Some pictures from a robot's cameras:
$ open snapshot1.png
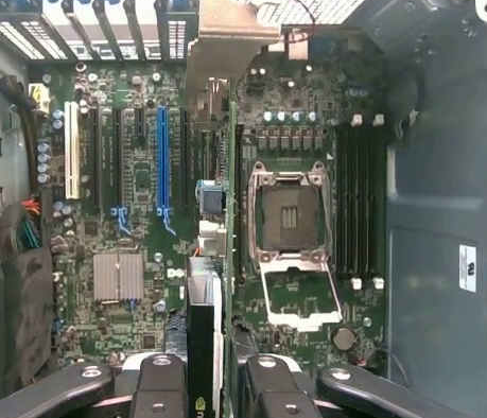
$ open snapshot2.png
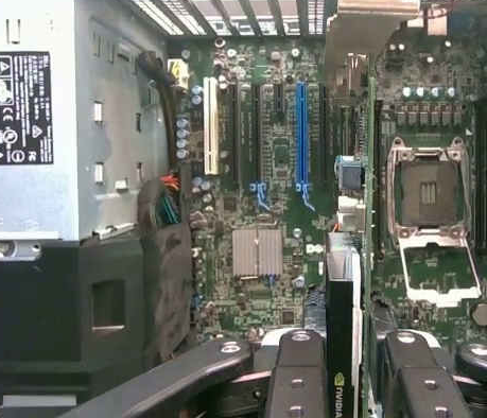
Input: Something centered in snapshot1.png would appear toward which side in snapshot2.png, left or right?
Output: right
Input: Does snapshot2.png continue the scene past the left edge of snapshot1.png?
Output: yes
